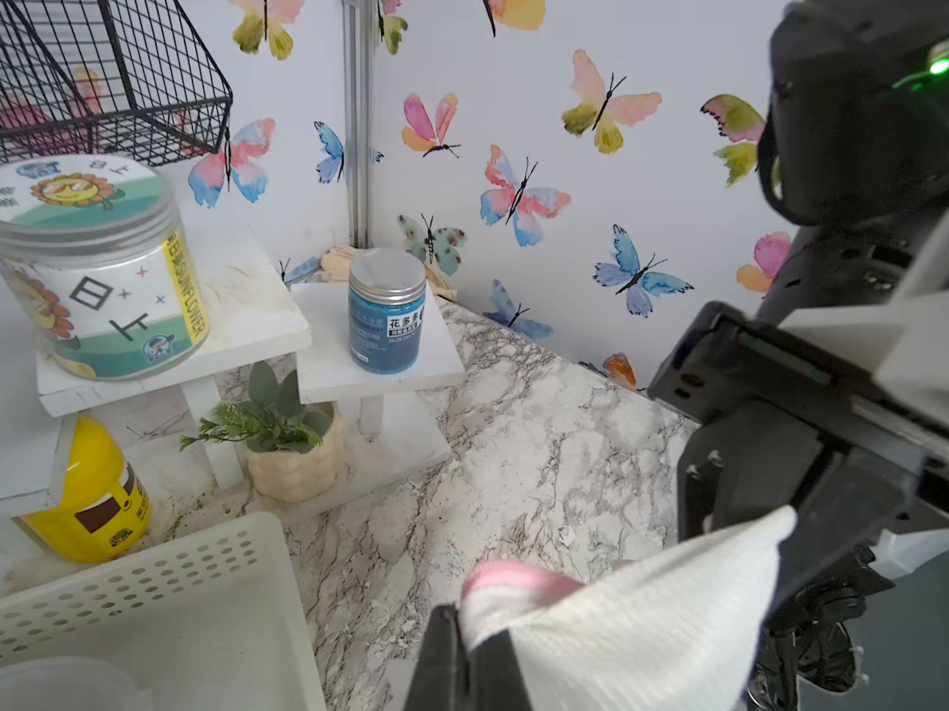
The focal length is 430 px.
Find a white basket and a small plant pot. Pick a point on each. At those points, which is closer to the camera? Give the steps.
White basket: at (191, 611), depth ~ 36.7 cm
Small plant pot: at (292, 477), depth ~ 40.6 cm
Depths: 36.7 < 40.6
Closer: white basket
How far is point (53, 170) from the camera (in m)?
0.215
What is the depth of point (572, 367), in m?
0.697
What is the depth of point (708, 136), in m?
0.507
